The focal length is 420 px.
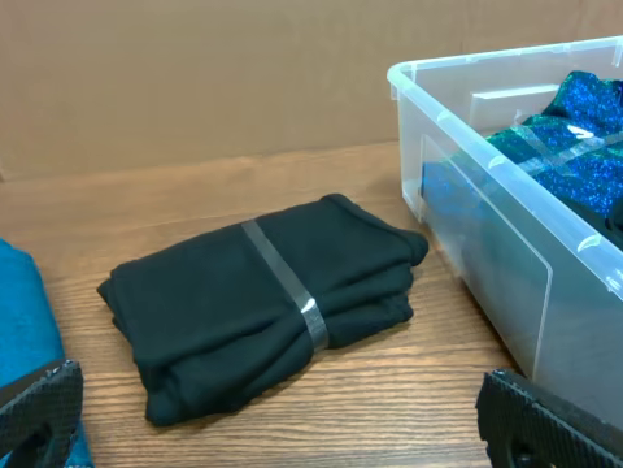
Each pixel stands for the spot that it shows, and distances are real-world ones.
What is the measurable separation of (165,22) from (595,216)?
50.1 centimetres

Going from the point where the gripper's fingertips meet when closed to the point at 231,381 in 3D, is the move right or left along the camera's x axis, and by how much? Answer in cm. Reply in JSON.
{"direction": "left", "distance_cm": 4.2}

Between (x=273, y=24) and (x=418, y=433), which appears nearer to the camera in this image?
(x=418, y=433)

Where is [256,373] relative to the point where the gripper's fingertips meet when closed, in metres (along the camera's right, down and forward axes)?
(-0.028, 0.054, 0.168)

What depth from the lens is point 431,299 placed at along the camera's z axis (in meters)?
0.34

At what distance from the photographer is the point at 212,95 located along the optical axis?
566 millimetres

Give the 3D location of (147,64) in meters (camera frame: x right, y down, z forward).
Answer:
(-0.215, -0.221, 0.537)

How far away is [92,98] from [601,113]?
593 mm

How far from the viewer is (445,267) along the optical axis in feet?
1.24

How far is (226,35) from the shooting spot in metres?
0.53

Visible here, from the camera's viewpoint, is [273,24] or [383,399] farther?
[273,24]

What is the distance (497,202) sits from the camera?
256mm

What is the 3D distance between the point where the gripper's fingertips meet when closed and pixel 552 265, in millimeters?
174

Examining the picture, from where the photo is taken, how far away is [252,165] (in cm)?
58.4

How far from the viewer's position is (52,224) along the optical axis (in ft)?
1.60

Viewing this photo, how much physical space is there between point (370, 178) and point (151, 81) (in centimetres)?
31.8

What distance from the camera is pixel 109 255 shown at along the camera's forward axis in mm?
425

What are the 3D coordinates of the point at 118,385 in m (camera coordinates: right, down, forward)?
(-0.138, 0.108, 0.291)

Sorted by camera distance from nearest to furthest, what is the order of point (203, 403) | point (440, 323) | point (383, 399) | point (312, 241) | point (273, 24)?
point (203, 403) < point (383, 399) < point (440, 323) < point (312, 241) < point (273, 24)

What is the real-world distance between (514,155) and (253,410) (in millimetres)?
318

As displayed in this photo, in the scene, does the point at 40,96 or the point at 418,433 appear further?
the point at 40,96

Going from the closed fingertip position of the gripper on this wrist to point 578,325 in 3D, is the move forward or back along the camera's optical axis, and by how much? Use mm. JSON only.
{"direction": "forward", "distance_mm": 110}

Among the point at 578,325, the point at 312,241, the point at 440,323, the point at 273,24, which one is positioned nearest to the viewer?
the point at 578,325

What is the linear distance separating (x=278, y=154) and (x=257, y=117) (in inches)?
2.33

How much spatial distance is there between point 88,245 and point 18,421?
1.384 feet

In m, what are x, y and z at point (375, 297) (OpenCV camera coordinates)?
(0.046, 0.046, 0.308)

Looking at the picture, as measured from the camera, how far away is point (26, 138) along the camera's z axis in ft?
1.90
